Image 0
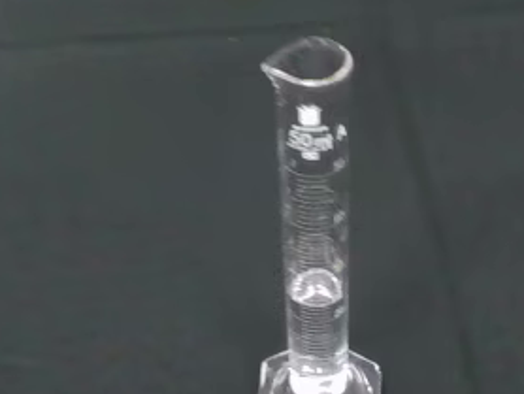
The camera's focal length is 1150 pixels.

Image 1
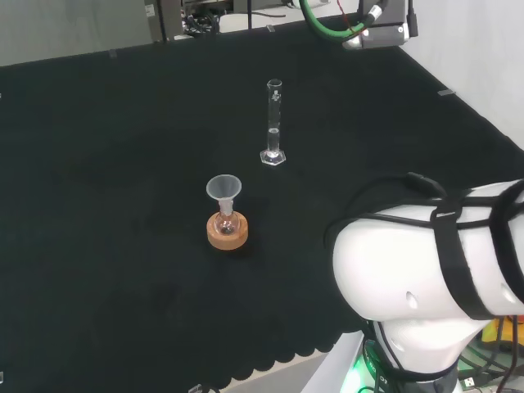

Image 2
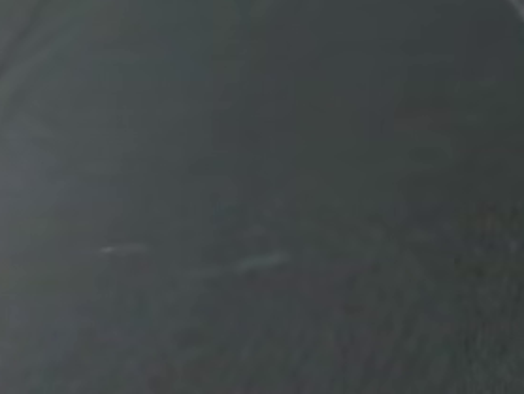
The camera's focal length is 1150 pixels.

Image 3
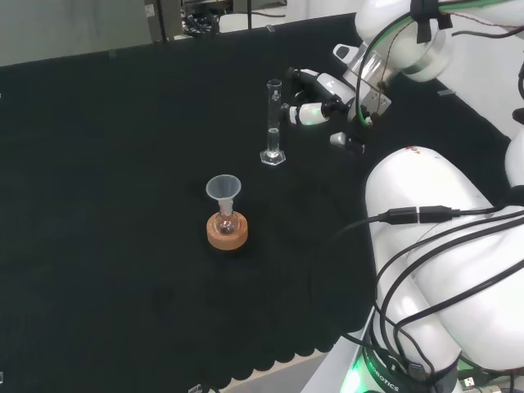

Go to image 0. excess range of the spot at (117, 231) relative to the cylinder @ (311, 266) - 15.9cm
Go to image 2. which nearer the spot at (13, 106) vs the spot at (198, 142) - The spot at (198, 142)
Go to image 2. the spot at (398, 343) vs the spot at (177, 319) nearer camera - The spot at (398, 343)
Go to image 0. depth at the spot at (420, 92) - 69.3cm
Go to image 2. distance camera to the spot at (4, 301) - 44.2cm
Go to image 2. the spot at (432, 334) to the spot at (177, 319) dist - 10.4cm
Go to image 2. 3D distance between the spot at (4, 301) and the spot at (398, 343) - 21.1cm
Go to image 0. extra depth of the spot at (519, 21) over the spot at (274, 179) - 9.8cm
